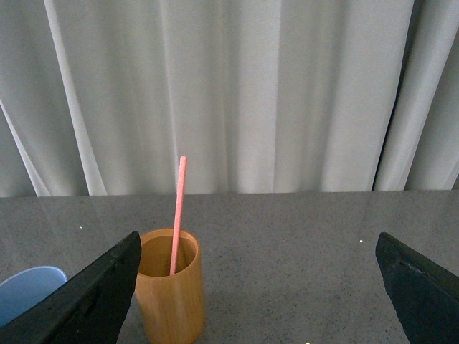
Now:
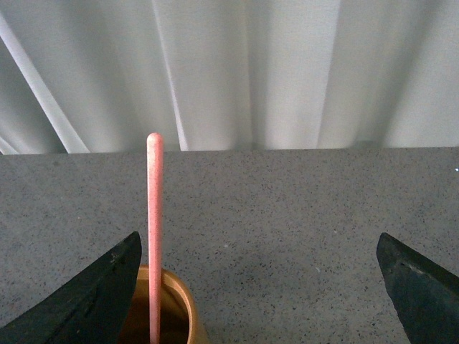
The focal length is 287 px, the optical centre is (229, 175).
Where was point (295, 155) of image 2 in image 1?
[258, 196]
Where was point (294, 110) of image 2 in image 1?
[256, 165]
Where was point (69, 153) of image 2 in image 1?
[91, 195]
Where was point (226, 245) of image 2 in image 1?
[210, 249]
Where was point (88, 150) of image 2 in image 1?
[106, 193]
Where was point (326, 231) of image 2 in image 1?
[278, 240]
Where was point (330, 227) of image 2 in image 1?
[281, 238]
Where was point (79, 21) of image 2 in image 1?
[120, 106]
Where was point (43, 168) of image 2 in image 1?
[71, 205]
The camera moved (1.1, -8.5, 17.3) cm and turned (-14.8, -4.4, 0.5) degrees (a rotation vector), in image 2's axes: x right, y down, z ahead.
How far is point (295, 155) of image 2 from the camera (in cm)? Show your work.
In image 1: (258, 196)
Lens distortion: small
With the camera's turn undone = (258, 196) rotated by (14.8, 4.4, -0.5) degrees = (281, 121)
Shift in y = 121 - 155 = -34 px
Pixels from centre = 121 - 175 = -54 px
Depth = (focal length * move down - pixels from centre * move ahead) / shift = (287 * (-8.5) - (-54) * 17.3) / (-34) = (-2439.5 - (-934.2)) / (-34) = -1505.3 / (-34) = 44.3 cm
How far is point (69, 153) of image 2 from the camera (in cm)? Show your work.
In image 1: (91, 195)
Lens distortion: small
With the camera's turn undone = (91, 195) rotated by (14.8, 4.4, -0.5) degrees = (115, 122)
Shift in x = 115 - 69 = 46 px
Pixels from centre = 115 - 229 = -114 px
Depth = (focal length * move right - pixels from centre * move ahead) / shift = (287 * 1.1 - (-114) * 17.3) / 46 = (315.7 - (-1972.2)) / 46 = 2287.9 / 46 = 49.7 cm
